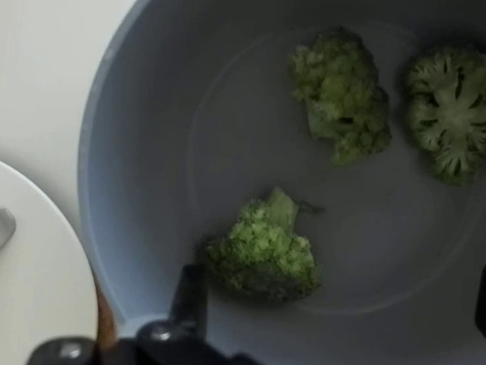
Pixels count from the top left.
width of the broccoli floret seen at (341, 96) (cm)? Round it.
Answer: about 4 cm
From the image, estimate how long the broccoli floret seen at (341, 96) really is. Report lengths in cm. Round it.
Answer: about 6 cm
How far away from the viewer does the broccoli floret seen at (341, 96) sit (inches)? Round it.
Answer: about 9 in
